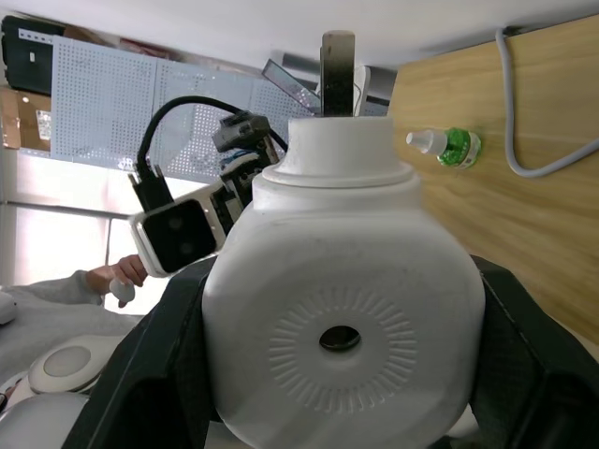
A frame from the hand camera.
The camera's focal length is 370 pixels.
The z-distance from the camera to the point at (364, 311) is 7.1 centimetres.
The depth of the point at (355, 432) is 7.7 centimetres.
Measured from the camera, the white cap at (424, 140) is 43.4 centimetres away.
